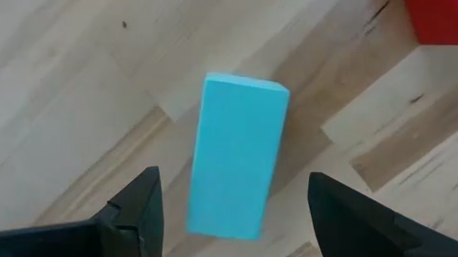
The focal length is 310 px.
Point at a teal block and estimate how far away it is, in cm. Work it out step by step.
Pixel: (243, 108)
Edges: (195, 150), (274, 164)
Span in pixels = √((274 − 195)² + (164 − 150)²) = 80 px
Physical span ≈ 2.9 cm
Distance from the camera = focal length × physical span / span in pixels = 310 × 2.9 / 80 = 11.2 cm
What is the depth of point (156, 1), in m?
0.126
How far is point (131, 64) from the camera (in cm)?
13.3
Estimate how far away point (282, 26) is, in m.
0.129
